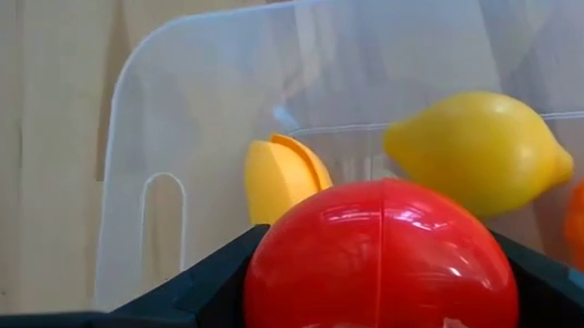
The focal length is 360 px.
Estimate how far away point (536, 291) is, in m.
0.071
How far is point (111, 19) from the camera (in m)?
0.208
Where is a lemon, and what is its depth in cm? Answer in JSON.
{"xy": [480, 148], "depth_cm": 11.7}
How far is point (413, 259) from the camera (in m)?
0.067
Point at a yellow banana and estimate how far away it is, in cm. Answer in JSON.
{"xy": [285, 177], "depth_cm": 13.2}
